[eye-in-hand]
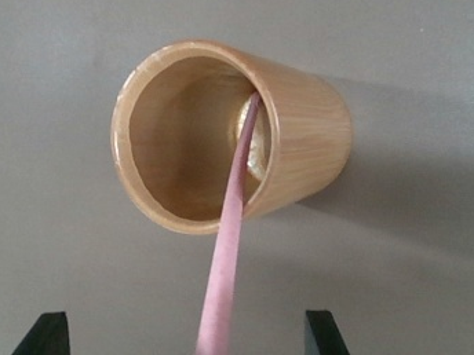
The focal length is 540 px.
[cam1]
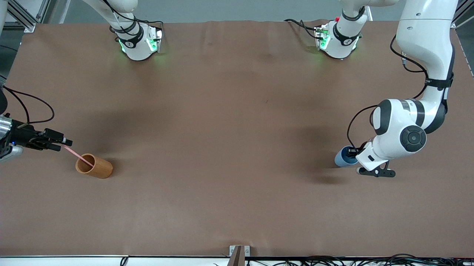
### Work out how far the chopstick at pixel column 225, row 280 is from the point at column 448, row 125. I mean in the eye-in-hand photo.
About 18.2 cm.

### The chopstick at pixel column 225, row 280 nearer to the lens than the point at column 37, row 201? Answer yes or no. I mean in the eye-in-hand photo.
Yes.

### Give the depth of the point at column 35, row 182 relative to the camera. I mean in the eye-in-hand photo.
About 43.3 cm.

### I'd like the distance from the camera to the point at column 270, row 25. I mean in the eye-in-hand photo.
About 33.7 cm.

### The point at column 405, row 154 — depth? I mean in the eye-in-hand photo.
About 31.0 cm.

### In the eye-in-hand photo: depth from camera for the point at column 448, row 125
About 29.9 cm.

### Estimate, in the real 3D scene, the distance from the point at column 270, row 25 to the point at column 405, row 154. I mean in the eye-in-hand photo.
About 11.7 cm.

